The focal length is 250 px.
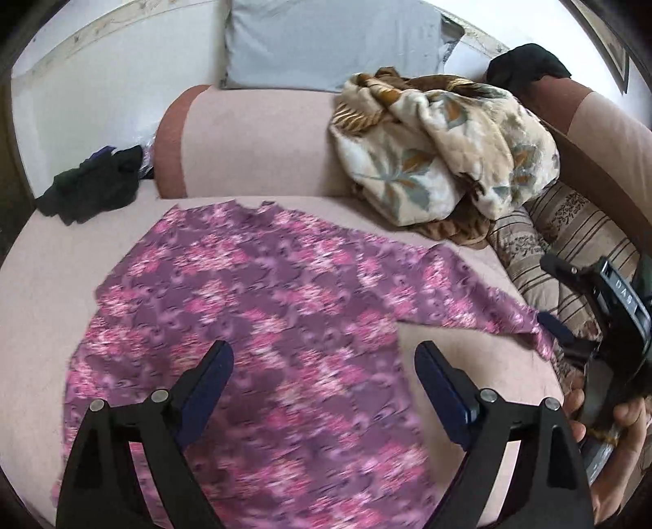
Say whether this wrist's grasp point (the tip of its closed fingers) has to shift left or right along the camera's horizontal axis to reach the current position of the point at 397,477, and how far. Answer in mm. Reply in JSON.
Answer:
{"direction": "right", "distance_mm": 82}

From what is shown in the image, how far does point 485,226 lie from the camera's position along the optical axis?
1.693 ft

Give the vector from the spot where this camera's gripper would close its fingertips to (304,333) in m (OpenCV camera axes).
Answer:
(-0.026, 0.045, 0.190)

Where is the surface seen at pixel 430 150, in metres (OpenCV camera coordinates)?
(0.207, -0.239, 0.418)

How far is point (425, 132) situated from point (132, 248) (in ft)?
1.888

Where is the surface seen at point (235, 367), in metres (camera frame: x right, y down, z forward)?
(-0.109, 0.116, 0.277)

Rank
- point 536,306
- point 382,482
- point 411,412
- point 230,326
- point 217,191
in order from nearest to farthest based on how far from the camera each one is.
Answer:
point 382,482 < point 411,412 < point 230,326 < point 536,306 < point 217,191

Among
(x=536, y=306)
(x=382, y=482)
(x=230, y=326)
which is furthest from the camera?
(x=536, y=306)

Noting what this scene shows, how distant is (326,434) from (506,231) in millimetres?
603

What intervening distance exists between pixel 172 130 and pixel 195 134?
0.222 ft

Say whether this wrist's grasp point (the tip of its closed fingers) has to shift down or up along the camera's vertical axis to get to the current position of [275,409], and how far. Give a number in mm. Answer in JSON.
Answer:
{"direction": "down", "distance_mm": 122}

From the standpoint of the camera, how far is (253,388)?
26.3 cm

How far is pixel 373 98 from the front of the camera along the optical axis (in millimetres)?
422

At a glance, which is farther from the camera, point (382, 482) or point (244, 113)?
point (244, 113)

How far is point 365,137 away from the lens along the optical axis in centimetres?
47.6

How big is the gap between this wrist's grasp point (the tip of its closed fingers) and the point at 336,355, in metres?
0.187

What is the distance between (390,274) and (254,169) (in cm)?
37.6

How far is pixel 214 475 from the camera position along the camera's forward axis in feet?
0.584

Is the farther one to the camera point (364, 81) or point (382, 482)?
point (364, 81)

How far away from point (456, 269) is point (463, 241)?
13.3 cm

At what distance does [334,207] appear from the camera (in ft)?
1.803

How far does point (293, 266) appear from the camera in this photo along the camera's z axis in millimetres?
370

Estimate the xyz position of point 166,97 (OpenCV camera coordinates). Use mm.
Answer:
(-520, -576, 541)

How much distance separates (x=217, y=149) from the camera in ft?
1.568

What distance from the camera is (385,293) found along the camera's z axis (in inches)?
14.92

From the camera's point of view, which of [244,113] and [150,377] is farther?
[244,113]

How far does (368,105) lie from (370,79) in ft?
0.228
